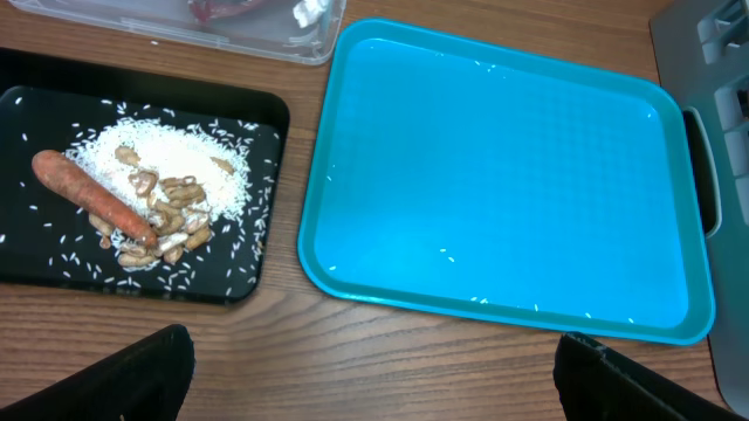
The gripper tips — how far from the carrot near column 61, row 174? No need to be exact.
approx 32 cm
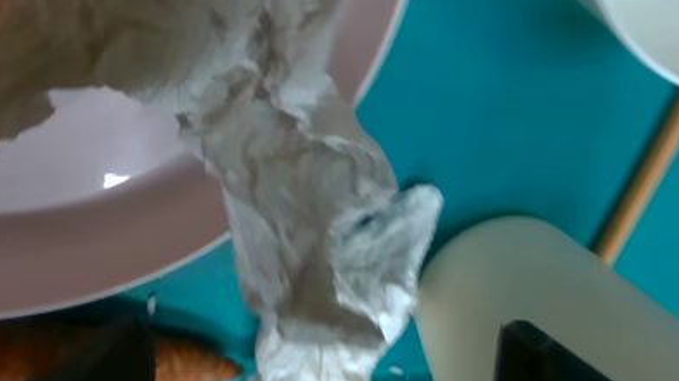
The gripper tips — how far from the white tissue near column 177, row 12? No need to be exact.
approx 6 cm
